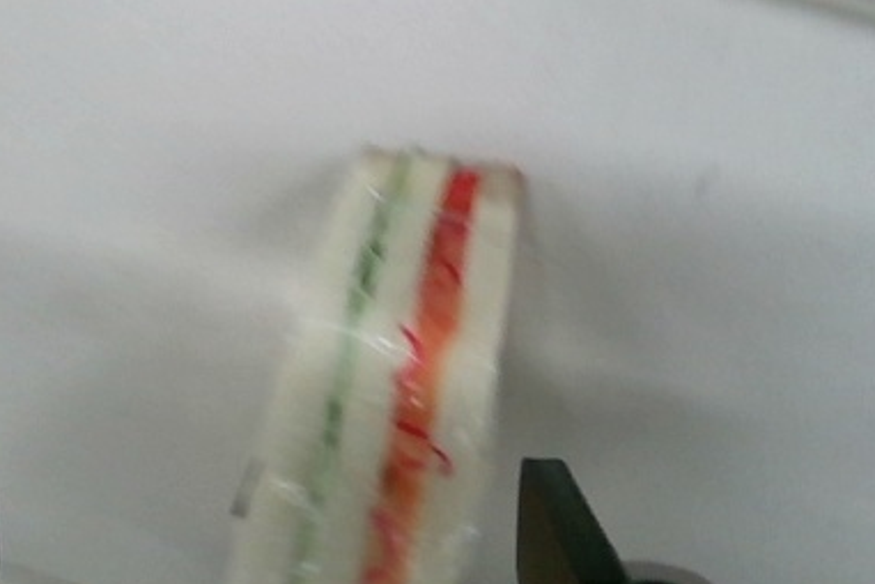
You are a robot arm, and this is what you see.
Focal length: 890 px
Prompt: Compute the displacement from the fingertips to the cream tray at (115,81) in the end-effector frame.
Response: Left: 5.0 centimetres, up: 6.6 centimetres and forward: 11.0 centimetres.

Prompt: gripper axis vs the sandwich: inside 1.6 centimetres?
Response: No.

